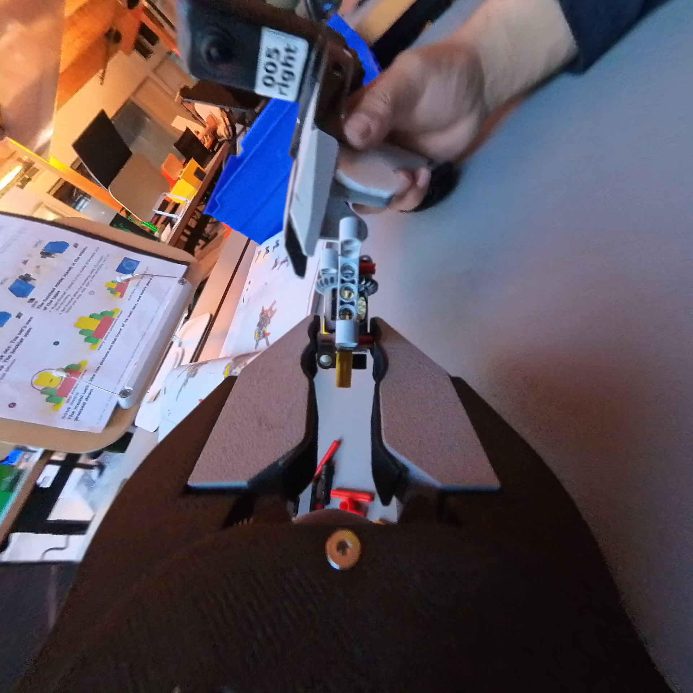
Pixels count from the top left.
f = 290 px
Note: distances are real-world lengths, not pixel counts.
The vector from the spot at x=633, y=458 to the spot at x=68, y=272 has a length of 63 cm.
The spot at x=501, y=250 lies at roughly 18 cm from the camera.
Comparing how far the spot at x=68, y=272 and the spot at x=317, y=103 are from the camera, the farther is the spot at x=68, y=272.
